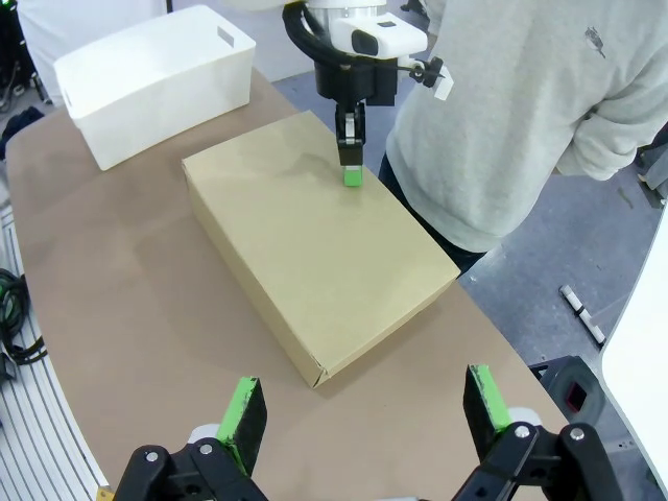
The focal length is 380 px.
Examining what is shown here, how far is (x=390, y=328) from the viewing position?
0.390 meters

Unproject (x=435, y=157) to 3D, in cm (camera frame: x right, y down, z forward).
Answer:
(18.4, -17.2, 58.9)

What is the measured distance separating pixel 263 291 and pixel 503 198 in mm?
395

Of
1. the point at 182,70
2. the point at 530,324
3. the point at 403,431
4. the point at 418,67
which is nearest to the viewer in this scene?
the point at 418,67

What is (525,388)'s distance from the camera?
45.8 centimetres

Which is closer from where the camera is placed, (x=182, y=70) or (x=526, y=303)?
(x=182, y=70)

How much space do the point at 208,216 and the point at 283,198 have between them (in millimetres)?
100

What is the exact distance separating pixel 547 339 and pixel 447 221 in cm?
111.9

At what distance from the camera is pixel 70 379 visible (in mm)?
431

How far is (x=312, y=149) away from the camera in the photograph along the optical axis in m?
0.487

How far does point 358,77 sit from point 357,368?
0.339m

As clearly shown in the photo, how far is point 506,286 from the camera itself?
1514 millimetres

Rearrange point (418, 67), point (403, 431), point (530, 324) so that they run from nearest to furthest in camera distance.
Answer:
point (418, 67) < point (403, 431) < point (530, 324)

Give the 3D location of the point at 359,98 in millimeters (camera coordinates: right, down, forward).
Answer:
(36, -165, 360)

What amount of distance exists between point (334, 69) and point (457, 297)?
1.141 ft

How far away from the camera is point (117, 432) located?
1.335 feet

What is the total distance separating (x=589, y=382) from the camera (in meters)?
0.921

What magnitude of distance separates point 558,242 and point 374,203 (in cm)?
161.6

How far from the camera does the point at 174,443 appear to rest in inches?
16.11

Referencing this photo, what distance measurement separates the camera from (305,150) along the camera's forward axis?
485mm

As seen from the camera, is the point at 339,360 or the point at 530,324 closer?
the point at 339,360

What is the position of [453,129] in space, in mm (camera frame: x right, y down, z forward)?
(195, -199, 527)

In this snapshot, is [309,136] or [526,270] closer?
[309,136]
